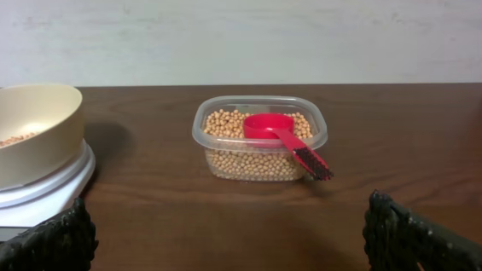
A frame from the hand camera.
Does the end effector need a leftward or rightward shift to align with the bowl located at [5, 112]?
Left.
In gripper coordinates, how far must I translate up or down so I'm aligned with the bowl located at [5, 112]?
62 millimetres down.
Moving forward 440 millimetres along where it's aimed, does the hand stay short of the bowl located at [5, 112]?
No.
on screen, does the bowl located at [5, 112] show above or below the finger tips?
Above.
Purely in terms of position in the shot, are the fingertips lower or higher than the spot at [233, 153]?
Lower.
